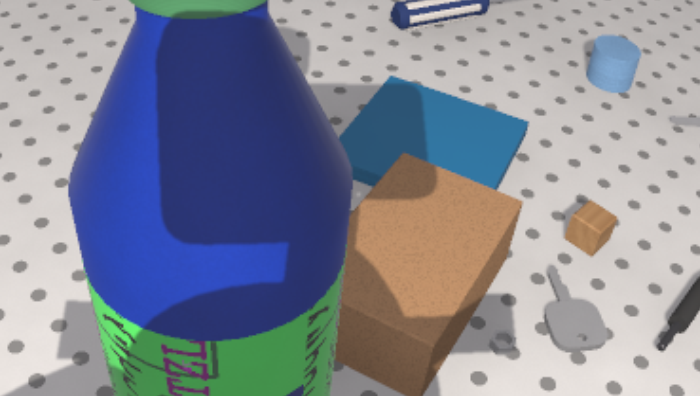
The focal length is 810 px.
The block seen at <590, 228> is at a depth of thirty-six centimetres.
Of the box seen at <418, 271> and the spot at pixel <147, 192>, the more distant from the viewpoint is the box seen at <418, 271>.
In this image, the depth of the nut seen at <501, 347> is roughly thirty-two centimetres.
